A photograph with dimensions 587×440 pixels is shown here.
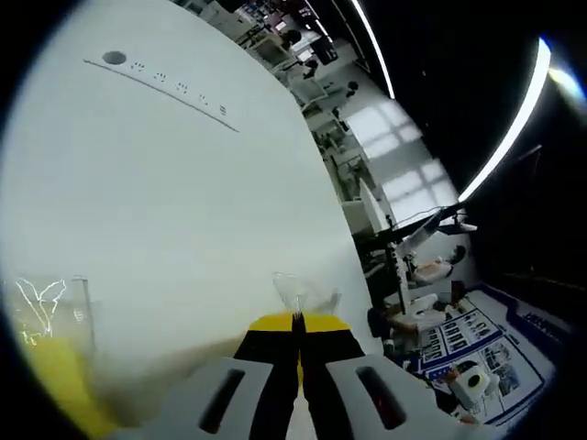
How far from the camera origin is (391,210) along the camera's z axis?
13.774 ft

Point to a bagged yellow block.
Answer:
(55, 385)

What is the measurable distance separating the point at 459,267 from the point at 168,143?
194.75 inches

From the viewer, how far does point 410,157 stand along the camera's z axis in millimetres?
4086

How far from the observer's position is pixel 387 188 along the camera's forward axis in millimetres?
4311

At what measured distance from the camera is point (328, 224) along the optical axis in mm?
475

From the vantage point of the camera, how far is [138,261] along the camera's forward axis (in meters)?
0.104

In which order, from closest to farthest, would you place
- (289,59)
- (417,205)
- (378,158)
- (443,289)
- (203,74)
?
(203,74) → (289,59) → (443,289) → (417,205) → (378,158)

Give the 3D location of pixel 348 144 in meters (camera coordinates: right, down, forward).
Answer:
(1.335, -1.959, 4.628)

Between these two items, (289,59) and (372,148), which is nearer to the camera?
(289,59)

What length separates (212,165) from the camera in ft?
0.694

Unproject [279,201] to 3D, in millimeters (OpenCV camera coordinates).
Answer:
(-29, -31, 316)

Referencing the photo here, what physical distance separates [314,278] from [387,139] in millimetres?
5144

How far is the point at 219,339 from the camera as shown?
133mm

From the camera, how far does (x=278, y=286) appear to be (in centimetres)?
23.0

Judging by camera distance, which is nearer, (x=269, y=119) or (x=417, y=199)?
(x=269, y=119)

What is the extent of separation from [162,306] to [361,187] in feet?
6.784

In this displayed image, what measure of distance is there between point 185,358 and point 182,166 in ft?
0.586
